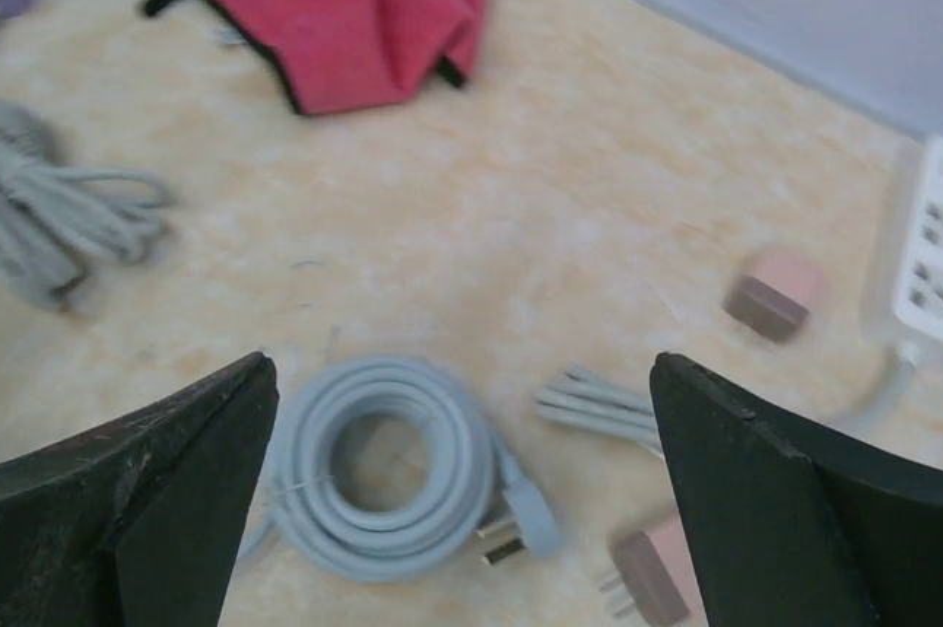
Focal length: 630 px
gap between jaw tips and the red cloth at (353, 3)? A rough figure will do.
15 in
